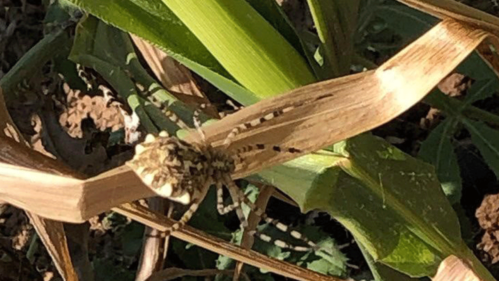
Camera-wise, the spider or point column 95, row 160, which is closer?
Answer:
spider
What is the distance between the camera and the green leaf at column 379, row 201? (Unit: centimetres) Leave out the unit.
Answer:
24.8
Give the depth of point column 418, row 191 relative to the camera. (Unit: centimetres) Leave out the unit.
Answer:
24.8
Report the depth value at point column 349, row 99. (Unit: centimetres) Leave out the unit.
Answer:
21.7
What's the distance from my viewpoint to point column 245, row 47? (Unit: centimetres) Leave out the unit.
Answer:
23.5
